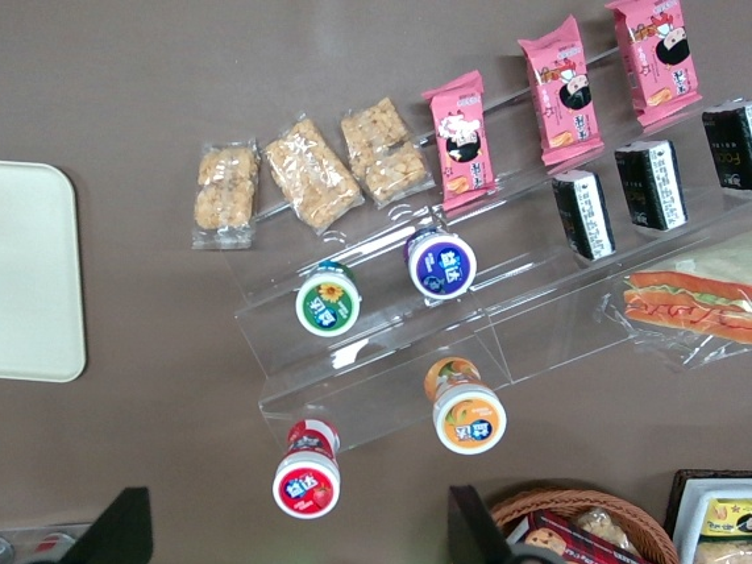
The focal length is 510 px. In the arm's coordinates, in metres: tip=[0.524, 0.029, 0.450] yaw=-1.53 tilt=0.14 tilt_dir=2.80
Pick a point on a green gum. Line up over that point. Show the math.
Green gum: at (331, 303)
Where the gripper would land: (343, 293)
Gap right in the picture: about -0.010 m
Gap up in the picture: about -0.010 m
Picture right, in the arm's axes = (cos(yaw), sin(yaw)) = (cos(-1.53), sin(-1.53)) = (0.041, -0.999)
Picture up, in the arm's axes = (-sin(yaw), cos(yaw)) = (0.999, 0.041)
Move = gap right * picture right + gap up * picture up = -0.010 * (0.041, -0.999) + (-0.010) * (0.999, 0.041) = (-0.010, 0.010) m
Goal = tip + move = (0.524, 0.029) + (-0.010, 0.010) = (0.514, 0.039) m
Distance to move = sqrt((-0.010)^2 + 0.010^2) = 0.014 m
Lined up to begin with (within 0.02 m)? 0.014 < 0.02, so yes
